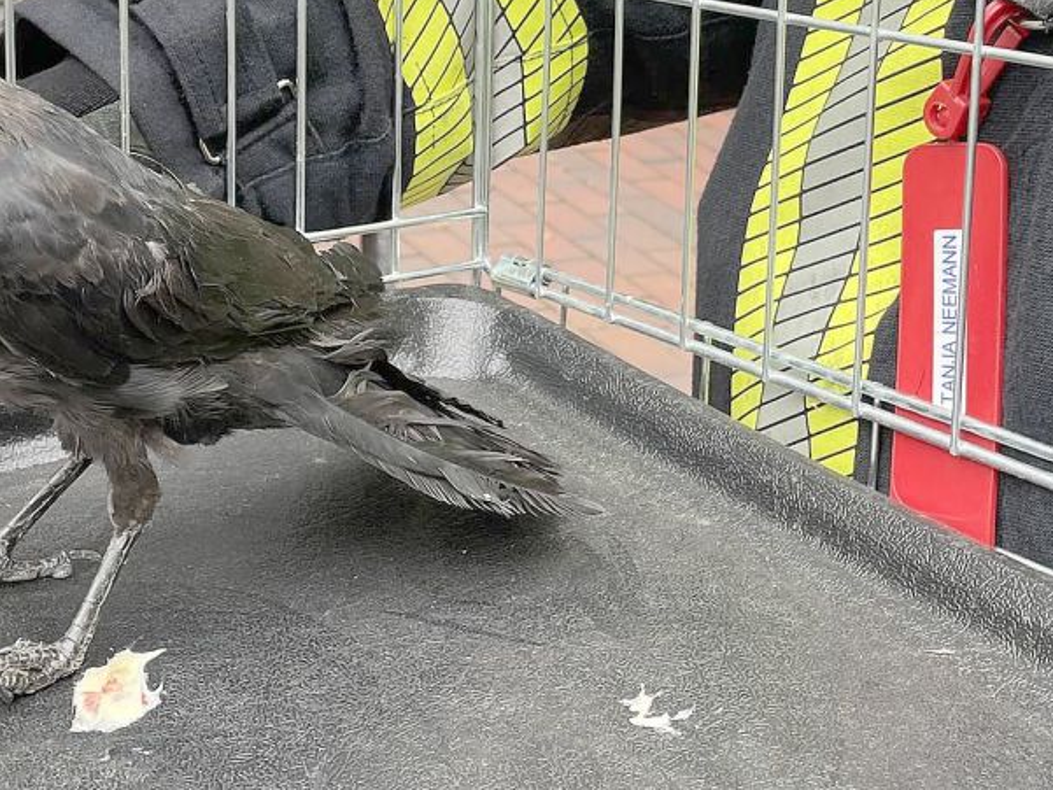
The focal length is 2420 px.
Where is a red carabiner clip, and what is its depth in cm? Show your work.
Position in the image: (959, 86)
Opposite edges: (936, 139), (1017, 6)
Apparent size = √((1017 − 936)² + (139 − 6)²) = 156 px
Real size ≈ 5.2 cm
Distance from the camera = focal length × real size / apparent size = 2420 × 5.2 / 156 = 80.7 cm
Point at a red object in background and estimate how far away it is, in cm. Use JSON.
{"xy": [948, 293], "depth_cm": 83.0}
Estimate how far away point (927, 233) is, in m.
0.834
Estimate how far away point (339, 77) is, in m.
0.976
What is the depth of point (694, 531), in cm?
81.2
